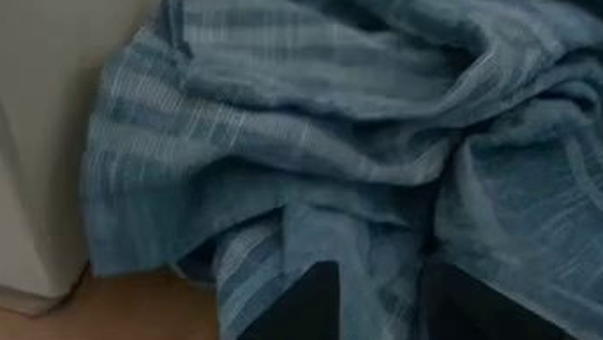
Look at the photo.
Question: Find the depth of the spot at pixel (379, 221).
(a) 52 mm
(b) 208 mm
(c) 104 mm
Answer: (b) 208 mm

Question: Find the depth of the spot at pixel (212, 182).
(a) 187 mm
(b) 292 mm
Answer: (a) 187 mm

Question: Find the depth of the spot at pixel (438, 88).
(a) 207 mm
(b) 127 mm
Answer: (a) 207 mm

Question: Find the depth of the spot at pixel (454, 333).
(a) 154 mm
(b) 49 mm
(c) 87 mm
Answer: (c) 87 mm

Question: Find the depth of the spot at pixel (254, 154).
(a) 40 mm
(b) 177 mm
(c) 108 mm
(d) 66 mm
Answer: (b) 177 mm

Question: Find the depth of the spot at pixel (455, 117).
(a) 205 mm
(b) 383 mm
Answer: (a) 205 mm

